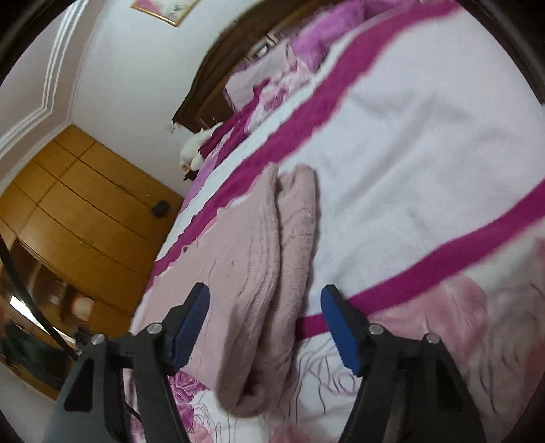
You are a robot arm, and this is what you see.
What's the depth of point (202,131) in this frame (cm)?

172.8

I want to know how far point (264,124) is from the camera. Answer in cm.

49.0

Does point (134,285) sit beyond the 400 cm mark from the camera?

nope

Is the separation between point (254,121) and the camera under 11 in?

nope

